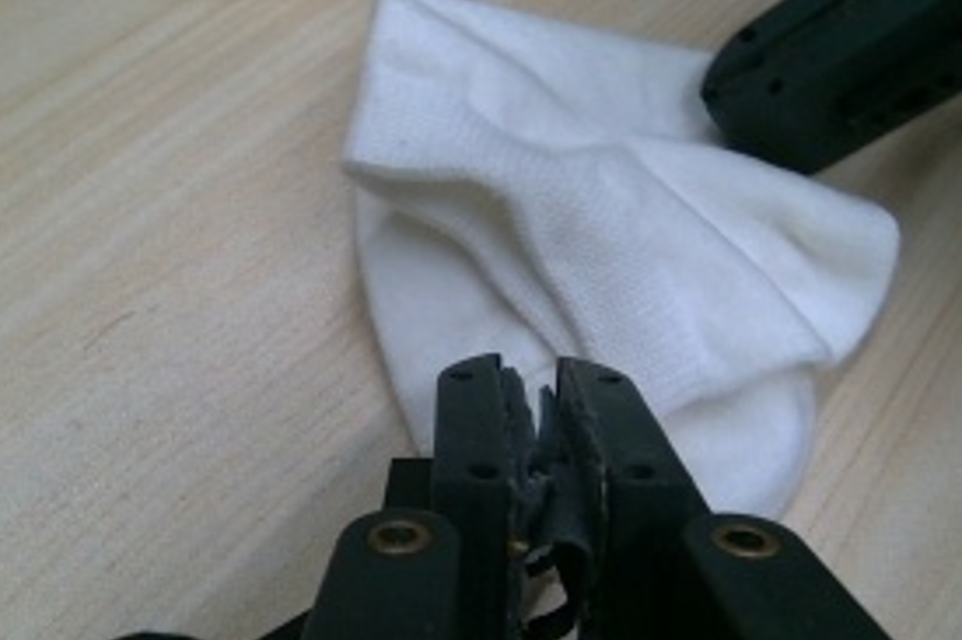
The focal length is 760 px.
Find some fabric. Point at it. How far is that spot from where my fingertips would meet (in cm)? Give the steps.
Where the fingertips would meet: at (530, 435), depth ≈ 11.4 cm
Fabric: at (575, 236), depth ≈ 10.2 cm
Forward = object depth − fingertip depth = 10.2 − 11.4 = -1.2 cm
Right of the fingertips ≈ 0.5 cm
Down from the fingertips ≈ -2.7 cm
Straight-line distance = √(forward² + right² + down²) = √((-1.2)² + 0.5² + (-2.7)²) = 3.0 cm
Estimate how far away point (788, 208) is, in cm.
12.0
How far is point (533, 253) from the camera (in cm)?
10.1
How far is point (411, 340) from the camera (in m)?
0.110
